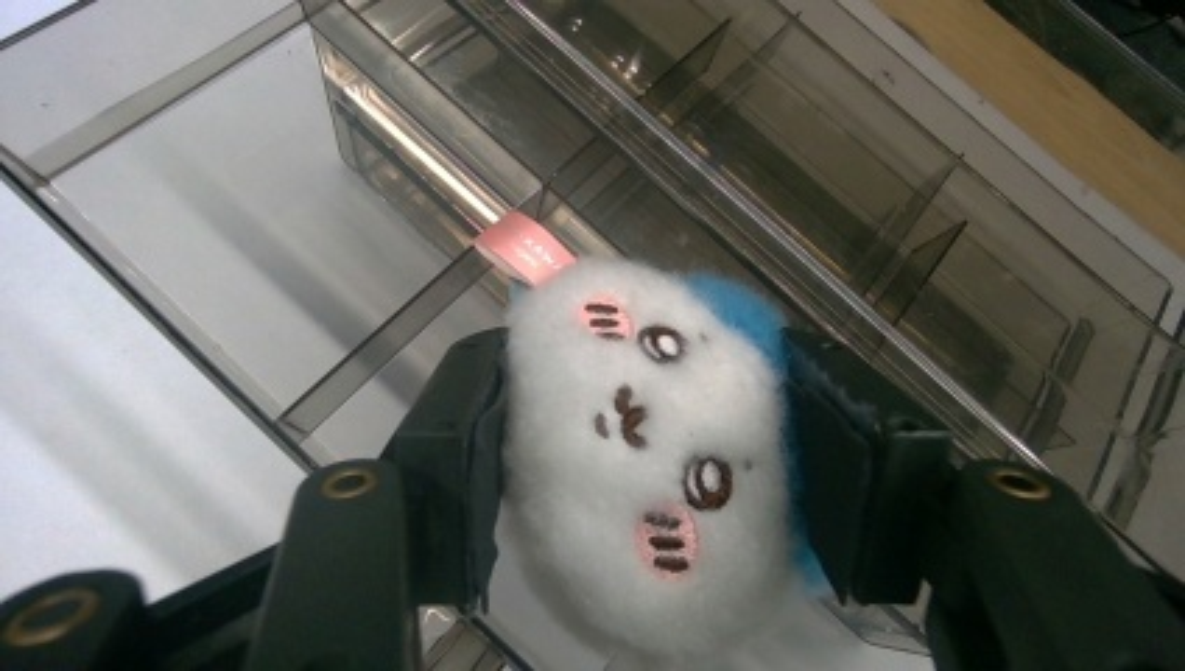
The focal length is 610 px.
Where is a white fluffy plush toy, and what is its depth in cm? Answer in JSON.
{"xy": [644, 457], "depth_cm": 7.9}
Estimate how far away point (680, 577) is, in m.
0.079
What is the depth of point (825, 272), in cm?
10.1
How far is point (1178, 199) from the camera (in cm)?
32.6
